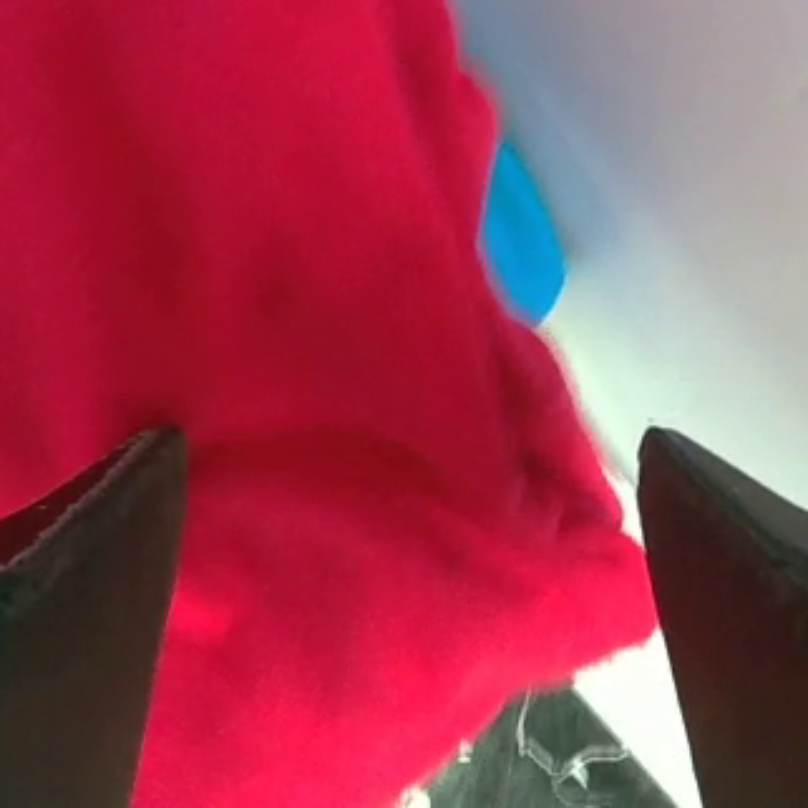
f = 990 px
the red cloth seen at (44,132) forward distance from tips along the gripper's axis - 39 millimetres
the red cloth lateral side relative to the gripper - Left
